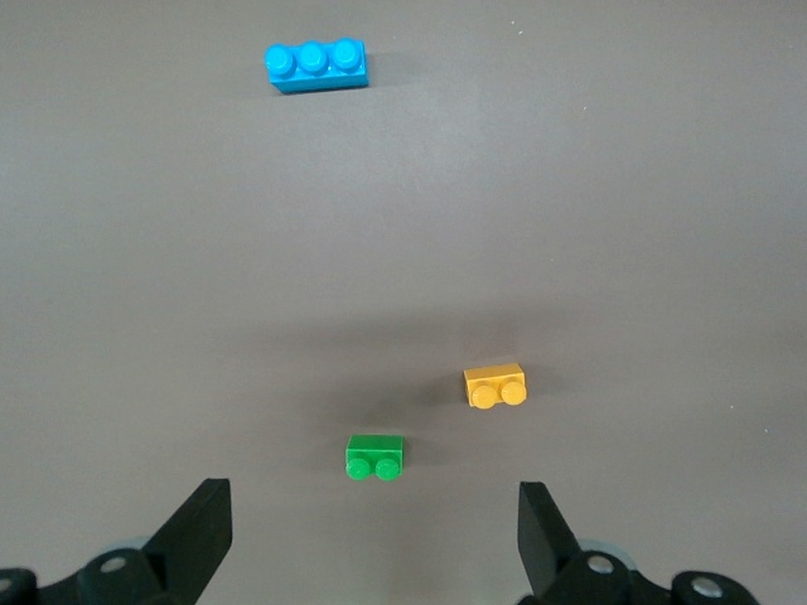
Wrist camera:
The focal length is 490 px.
Operator: A vertical partition drawn in the image halfway between the blue brick seen at (312,66) and the yellow block seen at (492,385) splits the picture in two. Which part holds the yellow block seen at (492,385): right or left?
Robot: right
Operator: If the blue brick seen at (312,66) drifted to the left in the image, would it gain clearance from the yellow block seen at (492,385)?
Robot: yes
